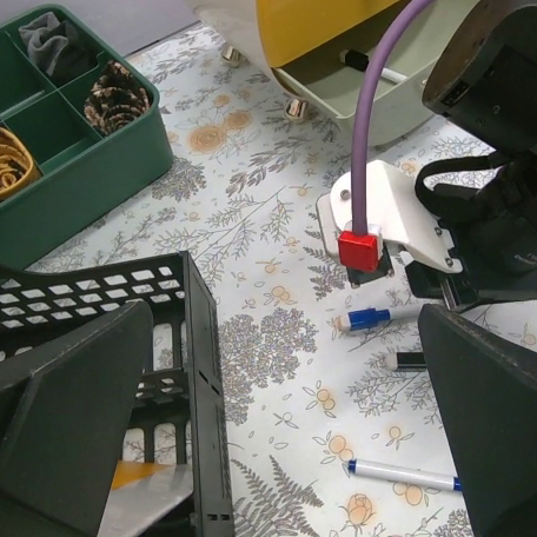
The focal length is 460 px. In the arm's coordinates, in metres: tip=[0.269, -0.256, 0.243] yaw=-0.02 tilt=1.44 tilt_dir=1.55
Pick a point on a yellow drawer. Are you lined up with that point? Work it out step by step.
Yellow drawer: pixel (304, 10)
Spot straight below the gripper: (300, 444)
Error right in the image ≈ 0.009 m
Error up in the image ≈ 0.306 m
Image right, in the arm's axes = (cos(yaw), sin(yaw)) = (cos(-0.02), sin(-0.02)) = (1.000, -0.020)
Image up, in the arm's axes = (-sin(yaw), cos(yaw)) = (0.020, 1.000)
Move = error right * image right + error up * image up = 0.009 * (1.000, -0.020) + 0.306 * (0.020, 1.000) = (0.015, 0.306) m
New position = tip + move = (0.269, -0.256) + (0.015, 0.306) = (0.284, 0.050) m
Distance to move = sqrt(0.015^2 + 0.306^2) = 0.306 m
Lined up (within 0.02 m)? 0.306 >= 0.02, so no
